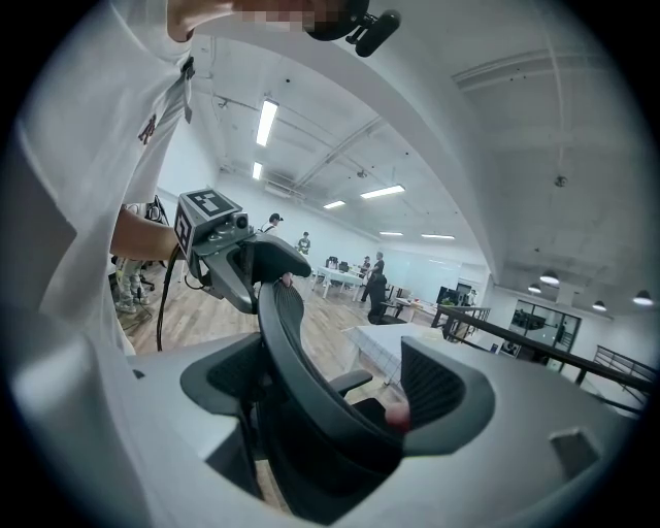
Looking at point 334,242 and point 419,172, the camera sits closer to point 419,172.
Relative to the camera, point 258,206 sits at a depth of 5.09 metres.
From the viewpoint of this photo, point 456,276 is 4.48 metres away.
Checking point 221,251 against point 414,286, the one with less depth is point 221,251.
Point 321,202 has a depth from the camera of 5.79 metres.
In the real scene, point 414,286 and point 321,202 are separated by 4.70 metres, point to point.
